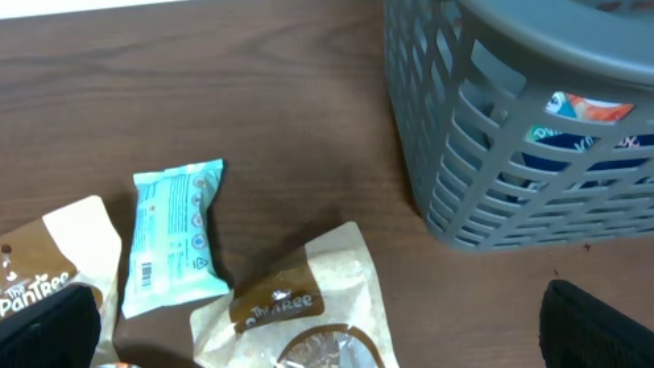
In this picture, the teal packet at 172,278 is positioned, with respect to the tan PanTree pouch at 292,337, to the left.
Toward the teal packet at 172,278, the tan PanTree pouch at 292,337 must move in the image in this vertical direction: up.
